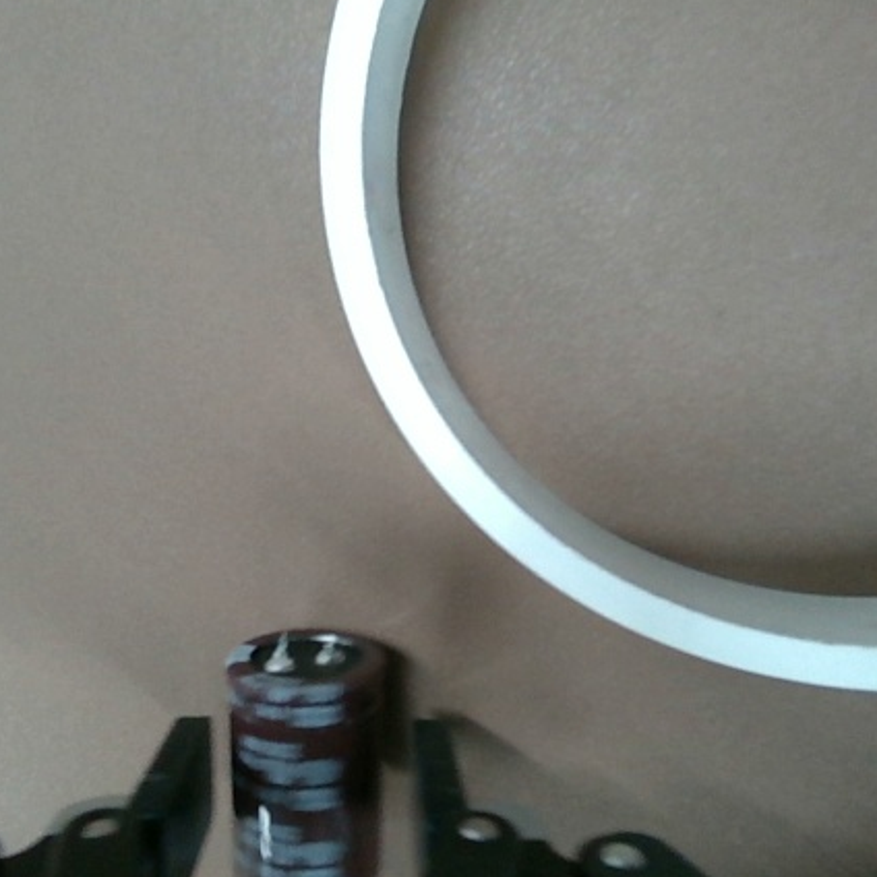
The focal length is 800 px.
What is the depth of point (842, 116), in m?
0.124
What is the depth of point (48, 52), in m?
0.163
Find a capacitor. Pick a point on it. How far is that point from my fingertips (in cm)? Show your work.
Where the fingertips would meet: at (307, 791), depth: about 16.4 cm
Capacitor: at (303, 764), depth: about 14.2 cm
Ahead = object depth - fingertip depth = 14.2 - 16.4 = -2.2 cm
Right of the fingertips: about 0.1 cm
Down from the fingertips: about -1.3 cm
Straight-line distance = sqrt(ahead^2 + right^2 + down^2) = sqrt((-2.2)^2 + 0.1^2 + (-1.3)^2) = 2.6 cm
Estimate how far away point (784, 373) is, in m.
0.133
